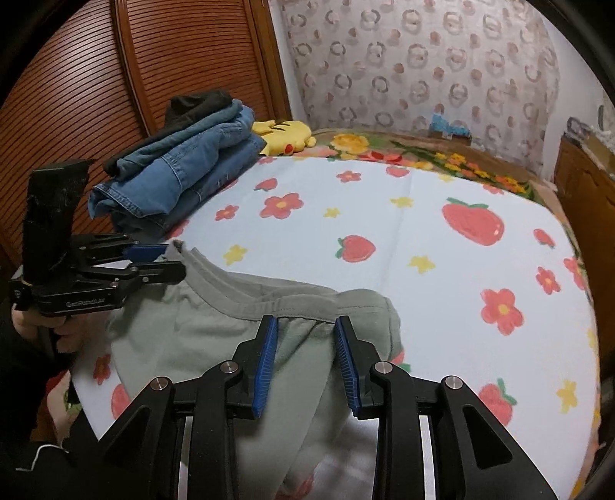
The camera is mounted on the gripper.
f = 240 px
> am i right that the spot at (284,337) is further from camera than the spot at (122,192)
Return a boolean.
False
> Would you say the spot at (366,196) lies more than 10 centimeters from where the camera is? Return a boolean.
True
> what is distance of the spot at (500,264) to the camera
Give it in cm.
17.2 centimeters.
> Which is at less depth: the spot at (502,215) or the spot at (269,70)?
The spot at (502,215).
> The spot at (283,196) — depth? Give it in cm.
30.4 centimeters.
